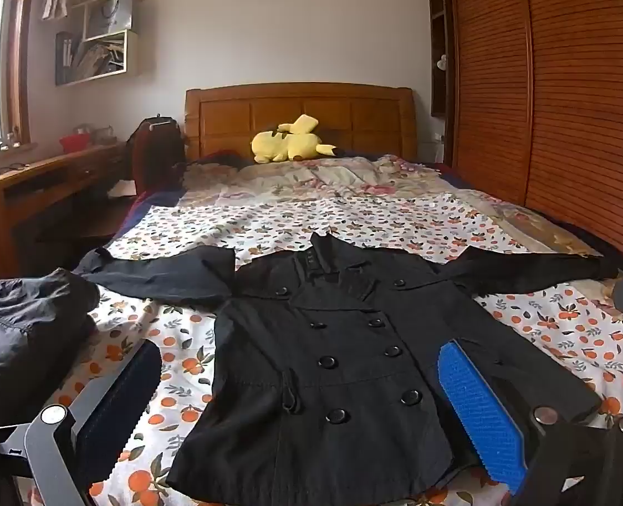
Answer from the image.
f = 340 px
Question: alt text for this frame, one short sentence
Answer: A dark buttoned coat lies spread out on a bed, with a plush toy by the headboard.

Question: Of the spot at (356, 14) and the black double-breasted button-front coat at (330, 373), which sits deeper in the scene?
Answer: The spot at (356, 14)

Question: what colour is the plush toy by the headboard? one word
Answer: Yellow

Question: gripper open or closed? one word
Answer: Open

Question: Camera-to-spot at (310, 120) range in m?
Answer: 1.89 m

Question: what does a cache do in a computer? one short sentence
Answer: It keeps frequently used data in faster storage so it can be accessed more quickly.

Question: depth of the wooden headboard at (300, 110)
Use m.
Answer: 2.01 m

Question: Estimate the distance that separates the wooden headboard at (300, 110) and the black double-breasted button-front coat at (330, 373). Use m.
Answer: 1.89 m

